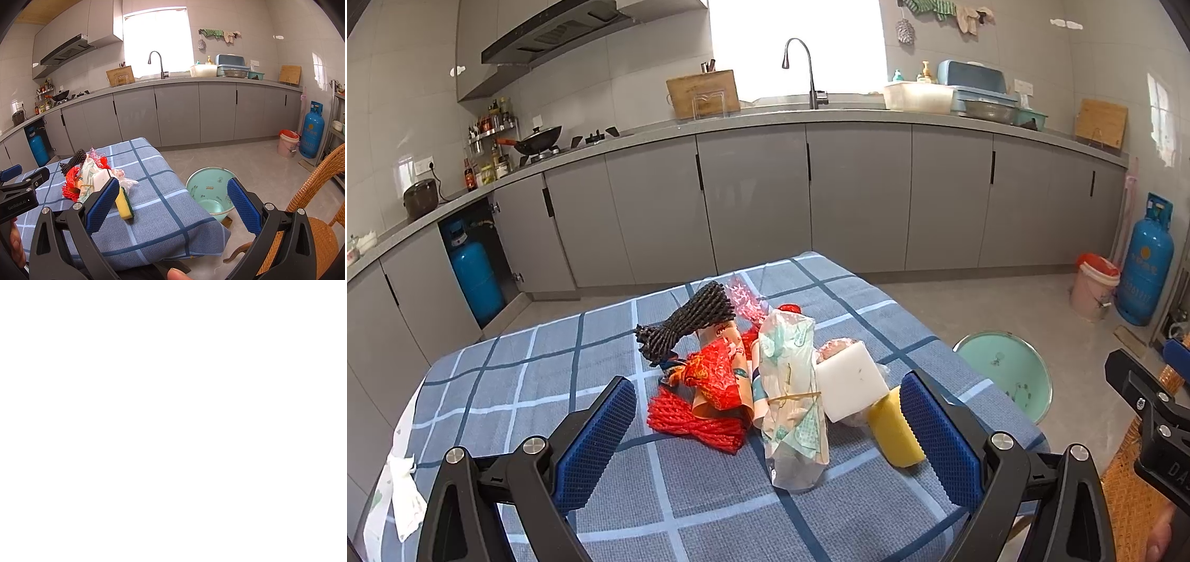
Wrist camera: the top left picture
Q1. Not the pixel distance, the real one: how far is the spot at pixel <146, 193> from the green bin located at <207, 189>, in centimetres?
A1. Estimated: 36.6 cm.

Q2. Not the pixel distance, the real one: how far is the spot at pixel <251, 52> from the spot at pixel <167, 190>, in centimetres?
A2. Estimated: 220.4 cm.

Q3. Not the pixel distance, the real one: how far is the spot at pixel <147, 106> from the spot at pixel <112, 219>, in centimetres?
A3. Estimated: 113.0 cm.

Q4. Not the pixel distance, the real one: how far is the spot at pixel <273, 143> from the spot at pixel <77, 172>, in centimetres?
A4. Estimated: 192.4 cm.

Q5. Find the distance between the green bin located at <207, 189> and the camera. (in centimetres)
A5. I'd estimate 59.7 cm.

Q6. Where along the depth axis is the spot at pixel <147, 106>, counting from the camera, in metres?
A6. The camera is 1.248 m from the spot at pixel <147, 106>.

